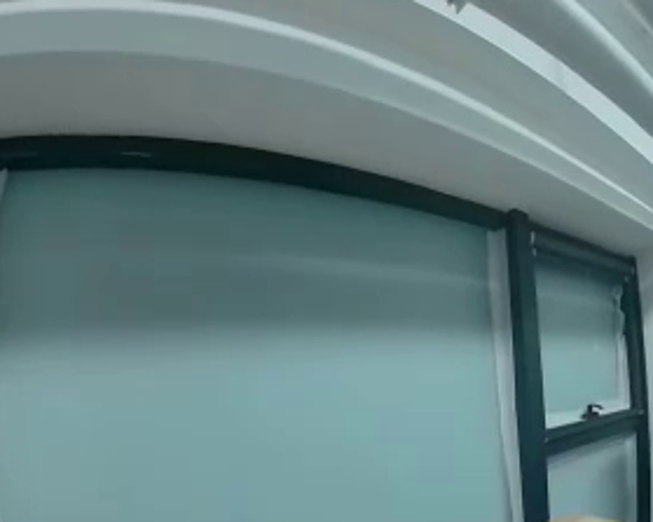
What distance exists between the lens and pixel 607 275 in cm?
134.2

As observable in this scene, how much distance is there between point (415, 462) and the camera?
0.891 meters

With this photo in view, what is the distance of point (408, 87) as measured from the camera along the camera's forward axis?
838 mm

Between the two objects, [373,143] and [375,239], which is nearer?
[373,143]

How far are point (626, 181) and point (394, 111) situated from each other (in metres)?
1.048

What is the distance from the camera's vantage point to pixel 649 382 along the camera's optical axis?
3.763 feet

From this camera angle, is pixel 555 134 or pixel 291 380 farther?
pixel 555 134

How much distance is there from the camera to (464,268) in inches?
45.35

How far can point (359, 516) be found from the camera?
2.648 feet

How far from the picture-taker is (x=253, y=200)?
1.022 m

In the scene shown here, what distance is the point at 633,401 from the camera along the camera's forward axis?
1.164 meters

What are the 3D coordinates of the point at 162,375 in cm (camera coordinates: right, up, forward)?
(-38.7, -23.5, 83.5)

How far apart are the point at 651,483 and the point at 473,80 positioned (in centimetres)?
193.4

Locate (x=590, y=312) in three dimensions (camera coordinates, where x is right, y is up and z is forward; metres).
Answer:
(1.151, -0.173, 1.280)

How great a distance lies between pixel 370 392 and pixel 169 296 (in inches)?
21.81

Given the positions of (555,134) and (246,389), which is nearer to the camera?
(246,389)

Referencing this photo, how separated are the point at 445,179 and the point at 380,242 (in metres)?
0.269

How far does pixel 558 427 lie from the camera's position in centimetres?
99.7

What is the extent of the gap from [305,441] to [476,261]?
804 mm

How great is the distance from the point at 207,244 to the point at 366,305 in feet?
1.429

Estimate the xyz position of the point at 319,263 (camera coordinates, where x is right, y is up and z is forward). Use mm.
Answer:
(-19, -6, 1016)
